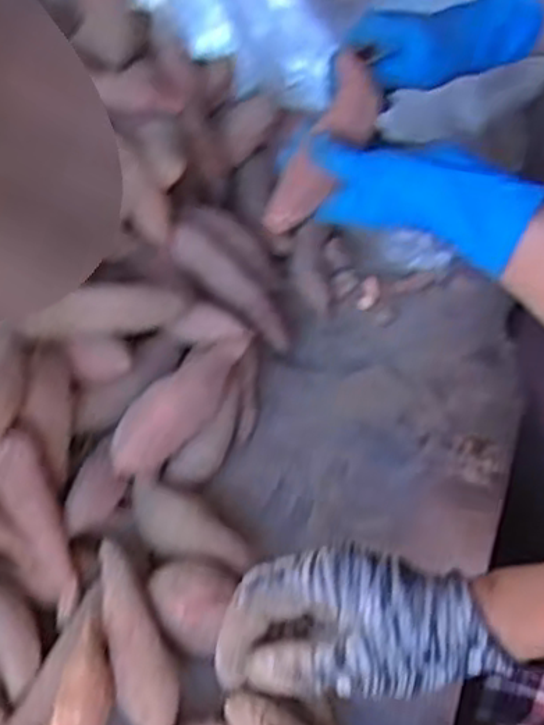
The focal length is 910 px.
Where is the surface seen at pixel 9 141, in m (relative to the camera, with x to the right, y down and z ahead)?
(-0.205, -0.172, 0.709)

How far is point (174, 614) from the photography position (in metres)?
0.54

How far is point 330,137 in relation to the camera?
2.004 ft

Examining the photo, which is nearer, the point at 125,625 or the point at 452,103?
the point at 125,625

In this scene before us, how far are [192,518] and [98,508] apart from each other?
62mm

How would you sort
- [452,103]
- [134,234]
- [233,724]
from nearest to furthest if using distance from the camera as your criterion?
[233,724], [134,234], [452,103]

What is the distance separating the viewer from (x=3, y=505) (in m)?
0.55

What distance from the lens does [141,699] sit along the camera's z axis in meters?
0.51

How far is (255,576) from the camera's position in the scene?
0.46 meters

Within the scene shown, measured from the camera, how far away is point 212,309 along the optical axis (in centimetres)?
65.8

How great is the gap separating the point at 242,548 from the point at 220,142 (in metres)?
0.38

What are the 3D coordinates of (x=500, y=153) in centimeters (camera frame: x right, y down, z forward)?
(18.2, -16.6, 73.4)

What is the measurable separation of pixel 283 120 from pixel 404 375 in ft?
0.96

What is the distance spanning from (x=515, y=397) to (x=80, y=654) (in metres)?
0.39

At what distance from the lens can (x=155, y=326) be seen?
2.125 feet

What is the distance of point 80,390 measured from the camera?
2.106 ft

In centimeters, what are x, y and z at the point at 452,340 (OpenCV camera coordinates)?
(14.7, -1.8, 74.1)

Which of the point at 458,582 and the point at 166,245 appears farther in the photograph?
the point at 166,245

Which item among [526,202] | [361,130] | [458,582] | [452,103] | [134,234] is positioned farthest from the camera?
[452,103]

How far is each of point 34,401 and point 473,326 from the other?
363 millimetres

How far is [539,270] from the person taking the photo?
1.816 feet

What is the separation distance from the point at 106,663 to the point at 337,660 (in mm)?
159

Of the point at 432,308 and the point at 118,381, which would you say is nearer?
the point at 118,381
